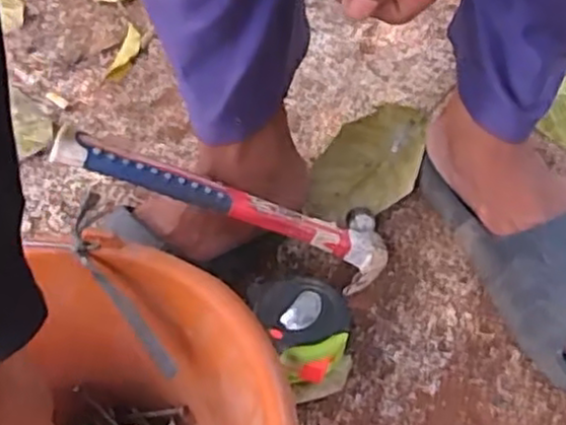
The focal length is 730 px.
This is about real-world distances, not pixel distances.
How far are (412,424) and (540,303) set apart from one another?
0.128 metres

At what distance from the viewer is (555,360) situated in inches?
20.51

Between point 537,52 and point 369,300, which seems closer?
point 537,52

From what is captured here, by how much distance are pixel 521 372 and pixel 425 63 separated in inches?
14.32

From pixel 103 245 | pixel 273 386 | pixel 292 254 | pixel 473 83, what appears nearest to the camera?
pixel 273 386

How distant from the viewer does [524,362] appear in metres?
0.550

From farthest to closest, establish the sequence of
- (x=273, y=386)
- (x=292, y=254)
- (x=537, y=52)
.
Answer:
(x=292, y=254) → (x=537, y=52) → (x=273, y=386)

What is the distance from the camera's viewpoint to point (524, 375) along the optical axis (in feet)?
1.788

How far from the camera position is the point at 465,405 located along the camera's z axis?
0.536 m

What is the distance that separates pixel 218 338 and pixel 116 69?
0.459 metres

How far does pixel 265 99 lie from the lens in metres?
0.563

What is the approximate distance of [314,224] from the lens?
1.890ft

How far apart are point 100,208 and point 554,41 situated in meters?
0.409

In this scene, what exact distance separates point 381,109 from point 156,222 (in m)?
0.262

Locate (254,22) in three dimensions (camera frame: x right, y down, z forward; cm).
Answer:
(-2.0, -12.8, 50.1)

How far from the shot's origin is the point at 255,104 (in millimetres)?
552

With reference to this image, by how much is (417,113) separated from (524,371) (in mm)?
276

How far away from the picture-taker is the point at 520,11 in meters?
0.495

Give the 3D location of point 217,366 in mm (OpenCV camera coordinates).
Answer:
(-38, 89, 421)

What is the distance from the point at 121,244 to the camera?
42.3cm

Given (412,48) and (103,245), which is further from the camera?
(412,48)

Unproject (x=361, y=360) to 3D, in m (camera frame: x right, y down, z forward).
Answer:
(0.061, 0.114, 0.565)

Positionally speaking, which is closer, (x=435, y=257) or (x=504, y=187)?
(x=504, y=187)
